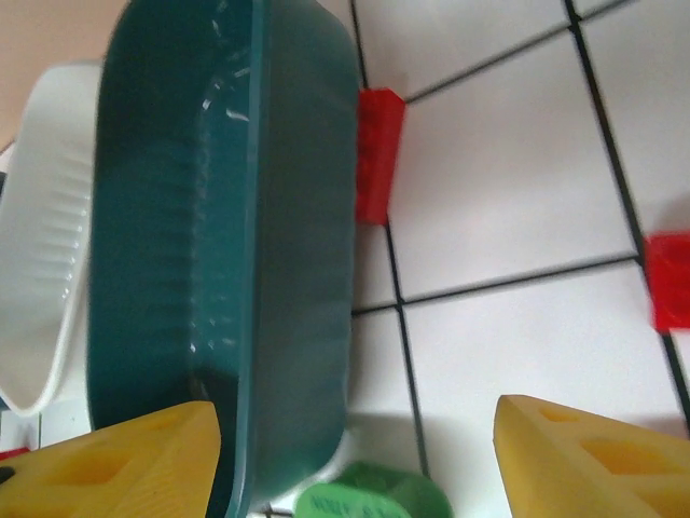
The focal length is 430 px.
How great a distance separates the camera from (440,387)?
0.19m

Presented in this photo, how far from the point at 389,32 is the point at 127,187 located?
169 millimetres

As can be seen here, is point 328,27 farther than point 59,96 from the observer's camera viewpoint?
No

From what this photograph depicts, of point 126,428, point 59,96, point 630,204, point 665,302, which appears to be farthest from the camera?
point 59,96

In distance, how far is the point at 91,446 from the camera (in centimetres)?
7.1

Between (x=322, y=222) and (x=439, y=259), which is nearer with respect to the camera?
(x=322, y=222)

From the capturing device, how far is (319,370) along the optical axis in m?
0.17

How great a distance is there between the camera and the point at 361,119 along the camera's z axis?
211 mm

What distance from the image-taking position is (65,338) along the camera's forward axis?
276mm

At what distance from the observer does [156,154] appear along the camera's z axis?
252mm

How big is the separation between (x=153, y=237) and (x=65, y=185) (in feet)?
0.81

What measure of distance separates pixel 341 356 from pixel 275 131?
0.10m

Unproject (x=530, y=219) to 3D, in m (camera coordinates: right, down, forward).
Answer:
(0.077, -0.018, 0.176)

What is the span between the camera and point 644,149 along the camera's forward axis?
0.513 ft

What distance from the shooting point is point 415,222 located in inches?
8.12

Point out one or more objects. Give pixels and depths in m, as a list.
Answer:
- red brick (380, 152): 0.205 m
- white tub (43, 248): 0.415 m

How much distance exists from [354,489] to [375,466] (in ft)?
0.10

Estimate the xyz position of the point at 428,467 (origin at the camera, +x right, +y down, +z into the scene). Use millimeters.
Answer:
(37, 91, 188)
